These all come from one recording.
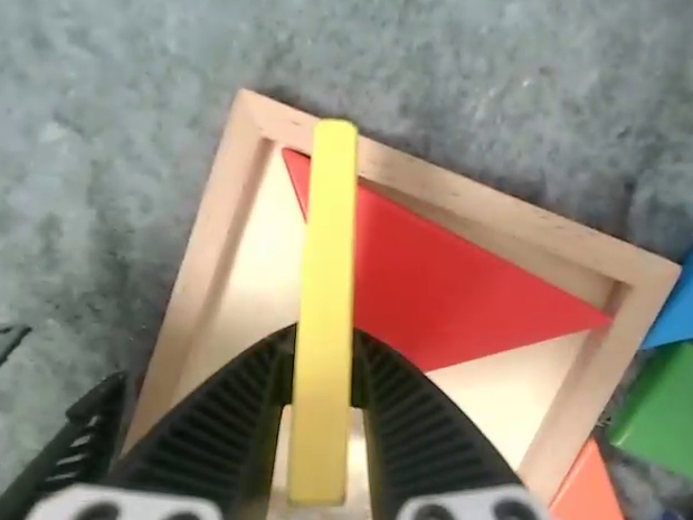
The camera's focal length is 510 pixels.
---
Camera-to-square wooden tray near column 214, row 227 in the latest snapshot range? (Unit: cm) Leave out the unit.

13.9

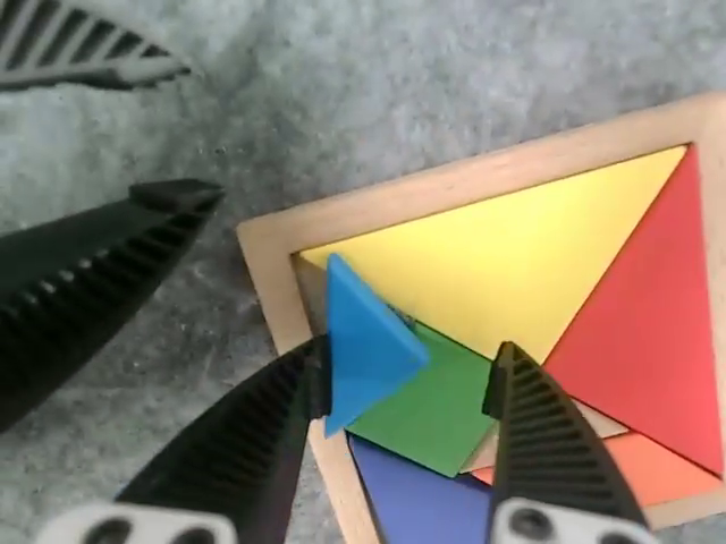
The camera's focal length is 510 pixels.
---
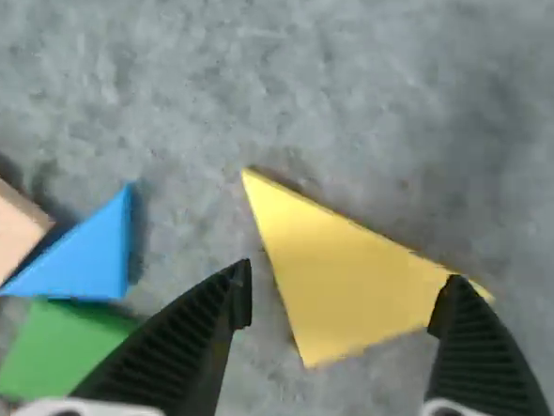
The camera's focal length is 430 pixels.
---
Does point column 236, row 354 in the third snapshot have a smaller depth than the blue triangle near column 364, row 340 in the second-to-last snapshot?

no

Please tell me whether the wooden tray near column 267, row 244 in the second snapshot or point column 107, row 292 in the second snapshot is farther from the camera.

wooden tray near column 267, row 244 in the second snapshot

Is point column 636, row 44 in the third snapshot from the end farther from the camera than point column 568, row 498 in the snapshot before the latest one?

yes

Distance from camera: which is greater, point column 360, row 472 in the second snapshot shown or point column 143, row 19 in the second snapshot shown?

point column 360, row 472 in the second snapshot shown

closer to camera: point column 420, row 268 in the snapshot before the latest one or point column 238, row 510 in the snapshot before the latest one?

point column 238, row 510 in the snapshot before the latest one

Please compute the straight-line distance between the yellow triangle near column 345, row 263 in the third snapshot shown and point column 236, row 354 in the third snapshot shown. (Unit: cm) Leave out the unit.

5.0

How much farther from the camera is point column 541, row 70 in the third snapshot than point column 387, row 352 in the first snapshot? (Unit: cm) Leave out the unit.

2.4

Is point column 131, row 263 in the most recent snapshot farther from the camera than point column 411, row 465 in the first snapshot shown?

yes

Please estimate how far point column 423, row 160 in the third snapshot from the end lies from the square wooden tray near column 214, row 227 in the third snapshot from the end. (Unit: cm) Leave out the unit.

5.9

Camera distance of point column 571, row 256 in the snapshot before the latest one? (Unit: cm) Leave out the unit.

13.0

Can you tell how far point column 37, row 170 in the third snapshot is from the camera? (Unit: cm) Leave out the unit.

12.0

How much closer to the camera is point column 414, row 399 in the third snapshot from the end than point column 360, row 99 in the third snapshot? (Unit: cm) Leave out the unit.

3.1

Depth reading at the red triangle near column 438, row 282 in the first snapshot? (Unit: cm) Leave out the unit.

13.8

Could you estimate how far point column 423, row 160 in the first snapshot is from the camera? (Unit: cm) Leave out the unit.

12.9

